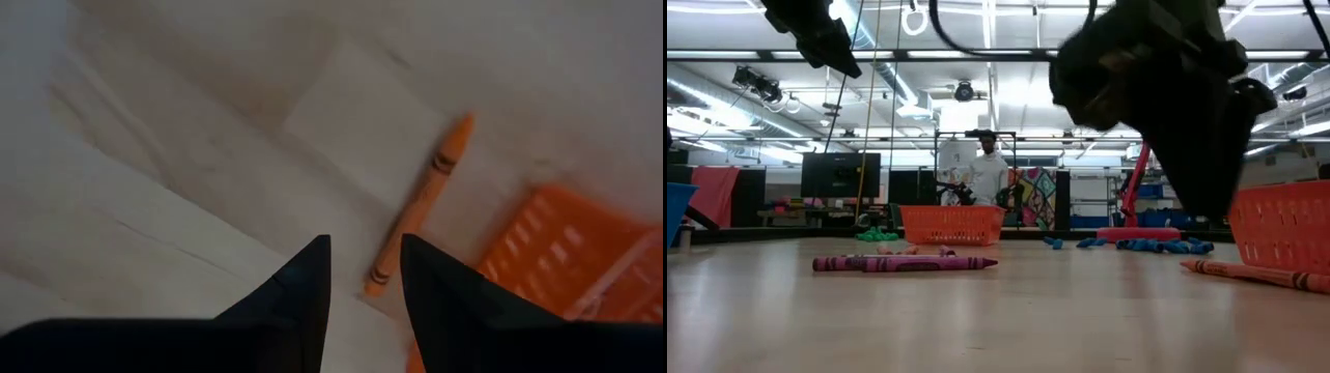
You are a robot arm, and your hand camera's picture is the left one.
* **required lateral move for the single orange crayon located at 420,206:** right
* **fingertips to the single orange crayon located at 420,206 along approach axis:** 3.6 centimeters
